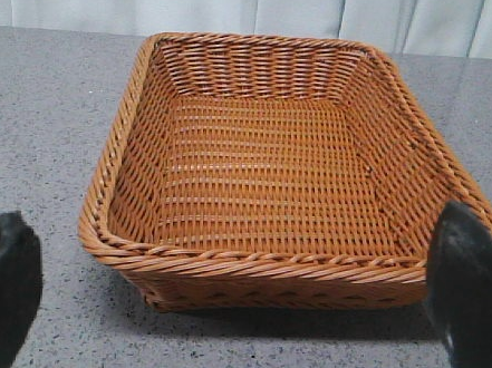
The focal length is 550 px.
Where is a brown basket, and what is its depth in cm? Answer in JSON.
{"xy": [275, 172], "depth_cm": 45.1}
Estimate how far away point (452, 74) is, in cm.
70.8
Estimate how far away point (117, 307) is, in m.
0.328
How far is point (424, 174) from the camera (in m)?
0.393
